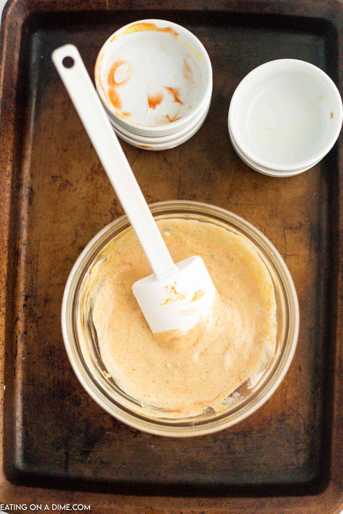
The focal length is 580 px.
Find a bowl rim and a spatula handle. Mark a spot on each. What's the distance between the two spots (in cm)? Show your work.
Bowl rim: at (158, 422), depth ~ 47.8 cm
Spatula handle: at (112, 156), depth ~ 40.9 cm
Offset in the image plane ~ 21.1 cm
Depth offset = 47.8 - 40.9 = 6.9 cm
Distance = sqrt(offset in the image plane**2 + depth offset**2) = sqrt(21.1**2 + 6.9**2) = 22.2 cm
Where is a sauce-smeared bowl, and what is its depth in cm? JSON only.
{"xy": [107, 383], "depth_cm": 48.6}
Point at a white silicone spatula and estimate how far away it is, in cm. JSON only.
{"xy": [167, 279], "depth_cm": 44.0}
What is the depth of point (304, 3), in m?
0.497
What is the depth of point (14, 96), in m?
0.497
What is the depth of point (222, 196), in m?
0.504
